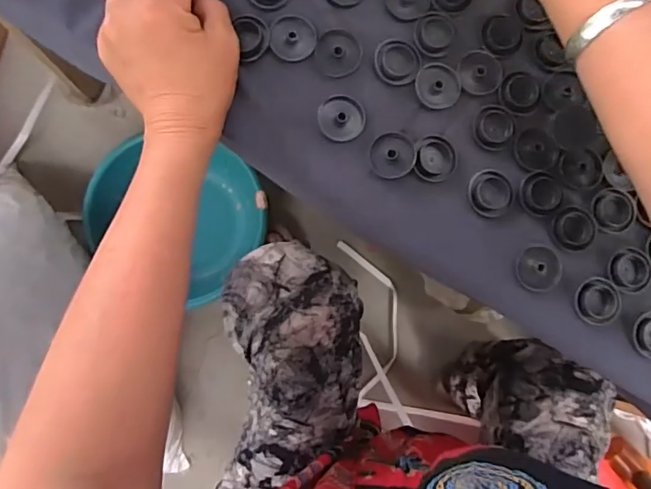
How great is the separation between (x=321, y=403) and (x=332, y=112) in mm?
235

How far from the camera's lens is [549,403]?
457 mm

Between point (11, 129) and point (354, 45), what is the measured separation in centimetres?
67.9

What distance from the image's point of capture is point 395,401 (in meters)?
0.80

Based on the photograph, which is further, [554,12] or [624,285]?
[624,285]

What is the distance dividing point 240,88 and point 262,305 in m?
0.17

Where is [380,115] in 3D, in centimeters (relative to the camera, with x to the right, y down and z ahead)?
(3.9, -9.3, 36.9)

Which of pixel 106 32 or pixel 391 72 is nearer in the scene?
pixel 106 32

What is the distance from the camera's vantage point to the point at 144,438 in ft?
0.88

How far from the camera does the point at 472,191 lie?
37.0 centimetres

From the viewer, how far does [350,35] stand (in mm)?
372

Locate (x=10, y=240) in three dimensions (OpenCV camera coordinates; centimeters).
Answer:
(-37.8, -0.4, 61.6)

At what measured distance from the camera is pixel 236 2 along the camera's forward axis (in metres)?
0.37

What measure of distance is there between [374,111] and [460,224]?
104 millimetres

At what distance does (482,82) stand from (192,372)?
0.63m

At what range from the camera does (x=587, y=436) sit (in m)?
0.45

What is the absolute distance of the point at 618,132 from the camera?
30.8 centimetres

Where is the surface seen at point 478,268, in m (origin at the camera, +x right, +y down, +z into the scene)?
(0.115, 0.018, 0.384)

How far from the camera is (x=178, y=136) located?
0.32 m

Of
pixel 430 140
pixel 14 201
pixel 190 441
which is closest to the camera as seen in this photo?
pixel 430 140

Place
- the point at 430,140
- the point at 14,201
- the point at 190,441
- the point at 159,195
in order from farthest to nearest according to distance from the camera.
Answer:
the point at 190,441
the point at 14,201
the point at 430,140
the point at 159,195

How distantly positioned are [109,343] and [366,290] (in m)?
0.61

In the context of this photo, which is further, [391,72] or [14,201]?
[14,201]
